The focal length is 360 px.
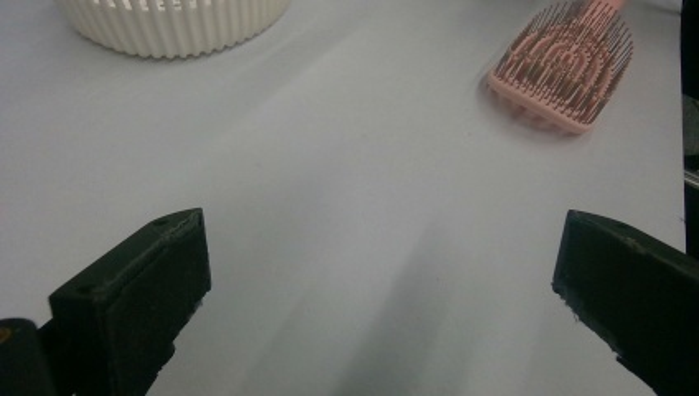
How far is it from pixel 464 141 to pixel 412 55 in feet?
0.272

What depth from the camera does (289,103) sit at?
204 millimetres

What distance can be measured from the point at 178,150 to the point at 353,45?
14.0cm

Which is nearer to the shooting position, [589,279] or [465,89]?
[589,279]

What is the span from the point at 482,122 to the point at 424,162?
5.5 centimetres

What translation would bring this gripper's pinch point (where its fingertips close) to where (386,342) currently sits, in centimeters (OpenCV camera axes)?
(0.4, 4.7, 2.2)

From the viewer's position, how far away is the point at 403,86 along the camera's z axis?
0.748 feet

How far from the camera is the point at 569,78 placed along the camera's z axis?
23.5cm

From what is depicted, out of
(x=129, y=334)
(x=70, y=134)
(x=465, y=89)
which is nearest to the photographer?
(x=129, y=334)

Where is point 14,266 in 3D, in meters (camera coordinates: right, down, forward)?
(-0.126, 0.026, 0.134)

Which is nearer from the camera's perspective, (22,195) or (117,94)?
(22,195)

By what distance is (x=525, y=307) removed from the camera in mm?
152

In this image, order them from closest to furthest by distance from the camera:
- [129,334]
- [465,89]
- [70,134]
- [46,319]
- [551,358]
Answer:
[129,334]
[46,319]
[551,358]
[70,134]
[465,89]

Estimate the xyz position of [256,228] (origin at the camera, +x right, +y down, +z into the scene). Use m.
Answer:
(-0.041, 0.013, 0.156)

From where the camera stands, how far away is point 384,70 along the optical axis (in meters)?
0.235

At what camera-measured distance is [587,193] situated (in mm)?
196

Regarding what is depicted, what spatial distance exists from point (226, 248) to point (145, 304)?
0.279 ft

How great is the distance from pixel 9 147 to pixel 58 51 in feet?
0.241

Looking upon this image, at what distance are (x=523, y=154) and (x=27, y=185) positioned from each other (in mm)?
247

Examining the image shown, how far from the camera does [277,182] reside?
0.564ft

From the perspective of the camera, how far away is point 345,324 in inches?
5.42

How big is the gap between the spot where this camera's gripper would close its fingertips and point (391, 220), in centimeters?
5.6

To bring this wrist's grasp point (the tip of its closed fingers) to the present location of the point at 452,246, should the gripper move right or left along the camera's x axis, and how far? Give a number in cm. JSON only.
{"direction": "right", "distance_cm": 3.8}

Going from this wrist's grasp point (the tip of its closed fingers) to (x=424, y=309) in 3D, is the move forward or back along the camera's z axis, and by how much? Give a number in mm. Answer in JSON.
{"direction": "forward", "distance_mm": 32}

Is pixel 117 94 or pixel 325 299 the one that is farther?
pixel 117 94

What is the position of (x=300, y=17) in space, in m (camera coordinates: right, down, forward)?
(-0.035, -0.131, 0.258)

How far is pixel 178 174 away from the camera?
0.167m
